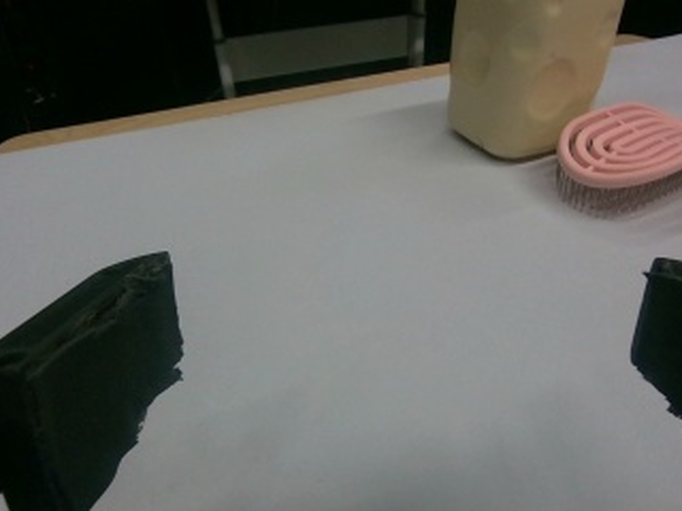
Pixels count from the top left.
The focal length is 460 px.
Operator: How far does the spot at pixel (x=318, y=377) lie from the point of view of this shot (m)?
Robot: 0.184 metres
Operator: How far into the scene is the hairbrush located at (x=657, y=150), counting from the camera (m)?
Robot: 0.257 metres
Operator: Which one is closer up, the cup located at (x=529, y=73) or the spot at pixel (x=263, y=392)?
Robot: The spot at pixel (x=263, y=392)
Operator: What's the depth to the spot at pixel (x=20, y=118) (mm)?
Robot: 1226 millimetres
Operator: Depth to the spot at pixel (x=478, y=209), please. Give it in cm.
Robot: 27.2 centimetres
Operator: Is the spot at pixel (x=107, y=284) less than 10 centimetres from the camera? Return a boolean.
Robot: True
